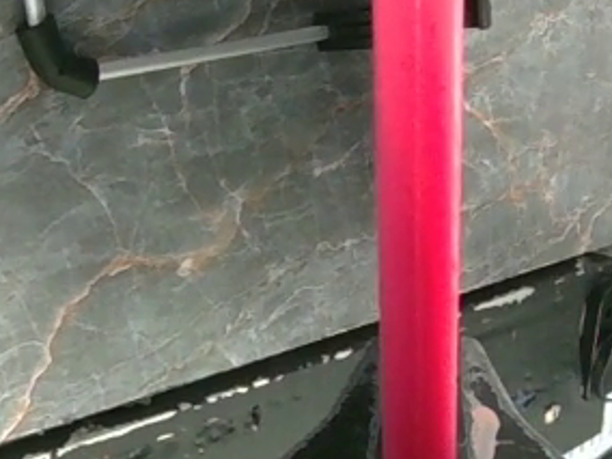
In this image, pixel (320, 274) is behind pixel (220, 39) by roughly 2.2 in.
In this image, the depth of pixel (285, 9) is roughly 12.4 in.
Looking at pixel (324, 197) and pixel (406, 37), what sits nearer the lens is pixel (406, 37).
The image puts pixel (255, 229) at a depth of 13.1 in.
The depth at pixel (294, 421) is 14.5 in.
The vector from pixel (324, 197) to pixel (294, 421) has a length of 3.5 in.
